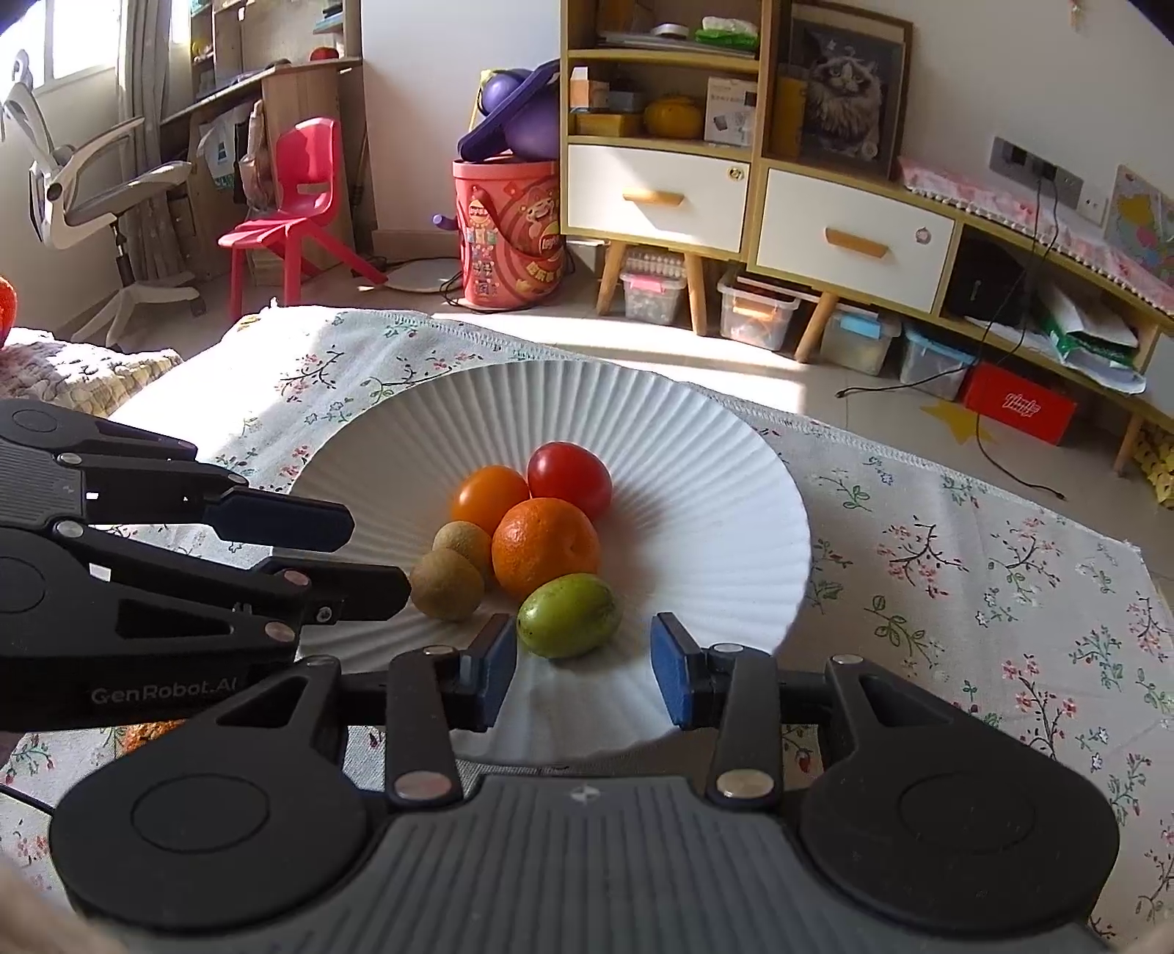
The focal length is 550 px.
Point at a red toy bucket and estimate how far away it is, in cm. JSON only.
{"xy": [507, 203], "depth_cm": 102.8}
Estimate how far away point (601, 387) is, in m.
0.272
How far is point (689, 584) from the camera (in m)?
0.199
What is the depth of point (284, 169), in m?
1.113
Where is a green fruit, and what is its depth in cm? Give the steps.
Location: (569, 617)
Opposite edges: (549, 581), (585, 652)
Span in pixels = sqrt((585 - 549)^2 + (652 - 581)^2) = 80 px
True span ≈ 2.5 cm
Depth = focal length * true span / span in pixels = 550 * 2.5 / 80 = 17.2 cm
